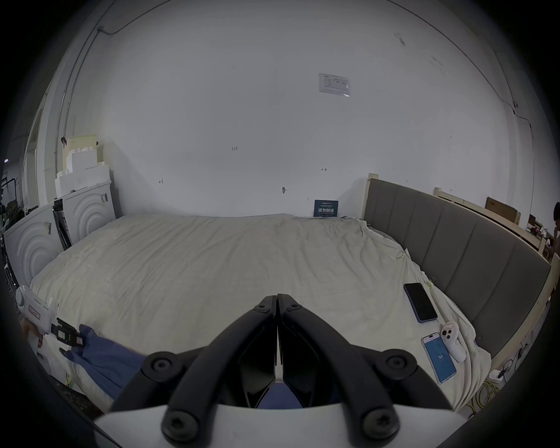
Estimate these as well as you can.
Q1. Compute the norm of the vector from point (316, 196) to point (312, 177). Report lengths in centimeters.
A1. Roughly 13.5cm.

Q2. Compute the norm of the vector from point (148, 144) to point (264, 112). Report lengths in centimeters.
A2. Roughly 98.2cm.

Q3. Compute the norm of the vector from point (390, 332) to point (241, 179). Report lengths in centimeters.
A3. Roughly 113.9cm.

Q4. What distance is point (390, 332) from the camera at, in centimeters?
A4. Roughly 30.6cm.

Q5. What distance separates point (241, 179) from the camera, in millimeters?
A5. Roughly 1103mm.

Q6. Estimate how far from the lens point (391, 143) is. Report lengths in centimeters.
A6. Roughly 98.6cm.

